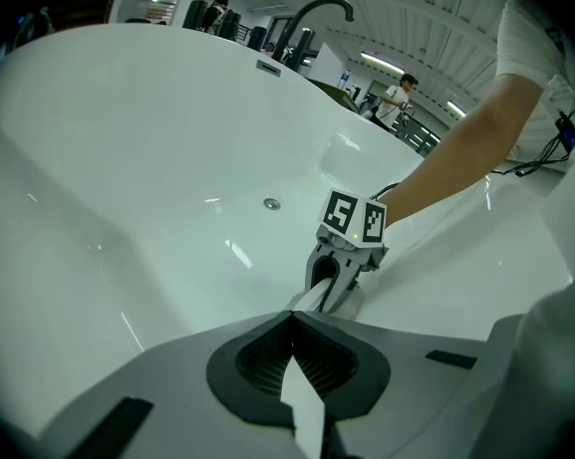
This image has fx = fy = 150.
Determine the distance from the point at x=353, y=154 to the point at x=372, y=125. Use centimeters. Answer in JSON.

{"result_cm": 22.3}

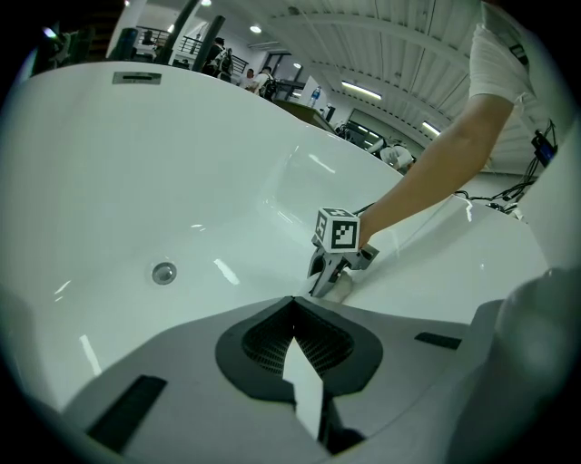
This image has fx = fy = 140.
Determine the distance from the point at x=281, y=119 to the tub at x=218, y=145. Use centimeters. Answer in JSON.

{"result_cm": 32.0}

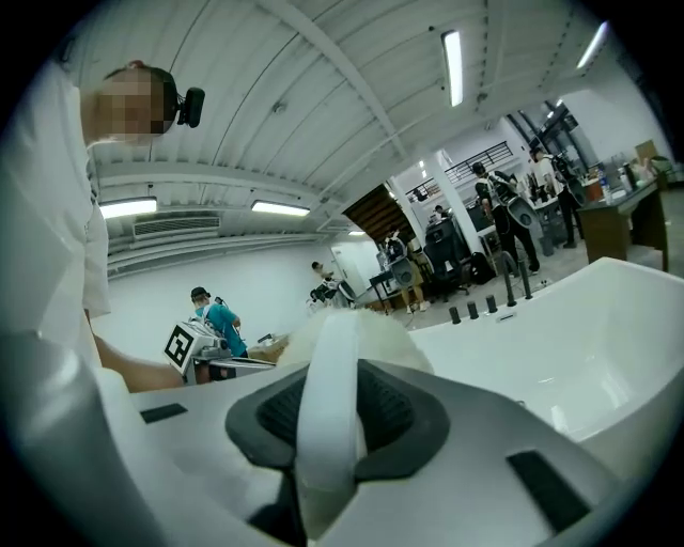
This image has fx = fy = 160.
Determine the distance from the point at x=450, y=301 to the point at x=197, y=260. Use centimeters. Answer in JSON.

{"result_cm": 430.2}

